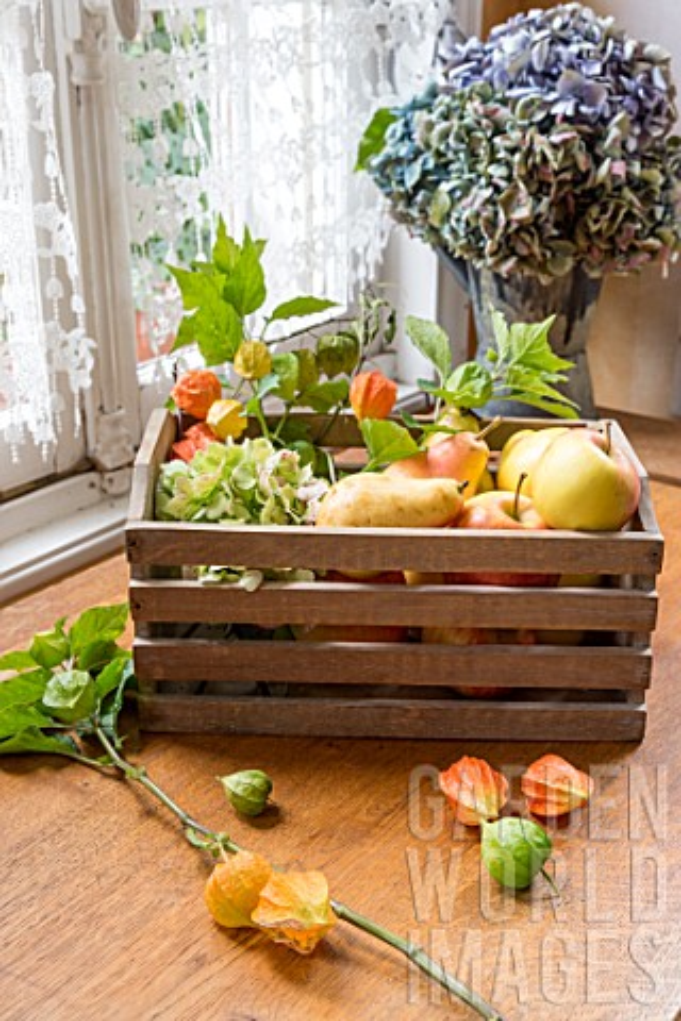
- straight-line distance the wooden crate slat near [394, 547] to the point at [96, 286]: 0.48 m.
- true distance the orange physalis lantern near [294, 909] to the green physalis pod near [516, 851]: 0.15 m.
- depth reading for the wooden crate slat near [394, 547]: 1.43 m.
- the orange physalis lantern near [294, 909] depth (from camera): 1.29 m.
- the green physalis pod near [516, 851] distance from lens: 1.34 m.
